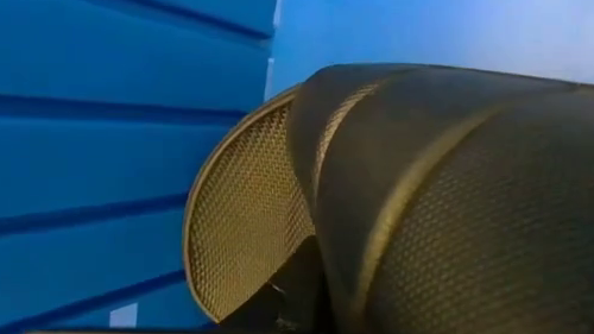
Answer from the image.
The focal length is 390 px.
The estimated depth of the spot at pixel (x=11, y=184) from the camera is 0.091 meters.
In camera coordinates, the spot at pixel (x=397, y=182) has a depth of 0.064 meters.
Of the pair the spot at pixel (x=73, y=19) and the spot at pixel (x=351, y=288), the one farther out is the spot at pixel (x=73, y=19).
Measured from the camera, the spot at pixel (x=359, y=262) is 0.065 meters away.
